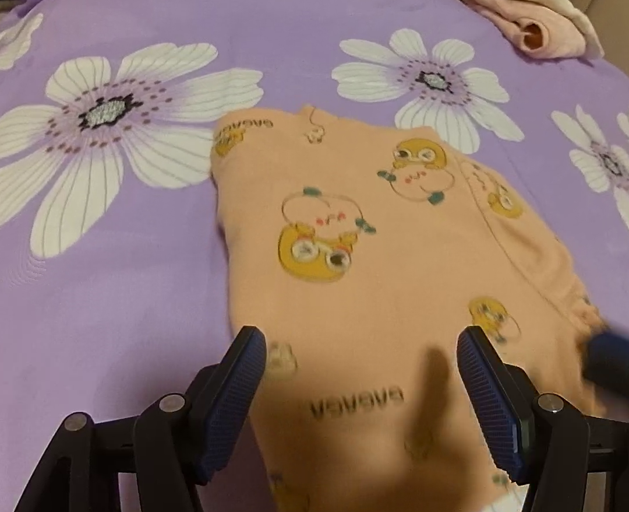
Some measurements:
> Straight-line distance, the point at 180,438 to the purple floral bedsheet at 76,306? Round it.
11 centimetres
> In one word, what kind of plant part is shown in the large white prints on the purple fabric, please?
Flower
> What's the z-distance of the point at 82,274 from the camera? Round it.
16 centimetres
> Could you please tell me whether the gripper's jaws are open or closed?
Open
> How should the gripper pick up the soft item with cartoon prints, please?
Gently pinch the fabric and lift slowly
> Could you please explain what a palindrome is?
A palindrome is a word or phrase that reads the same forwards and backwards.
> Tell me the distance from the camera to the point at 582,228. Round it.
26 centimetres
